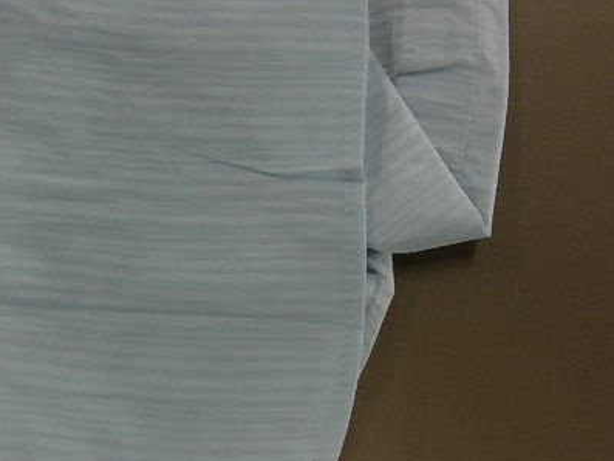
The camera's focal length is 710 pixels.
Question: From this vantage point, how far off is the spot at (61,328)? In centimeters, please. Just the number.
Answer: 27.1

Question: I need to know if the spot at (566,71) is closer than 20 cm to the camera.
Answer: no

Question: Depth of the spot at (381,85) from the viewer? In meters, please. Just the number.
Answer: 0.281

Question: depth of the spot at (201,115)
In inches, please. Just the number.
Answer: 11.0

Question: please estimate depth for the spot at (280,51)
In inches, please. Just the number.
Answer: 11.0

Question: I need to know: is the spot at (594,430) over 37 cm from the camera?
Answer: no

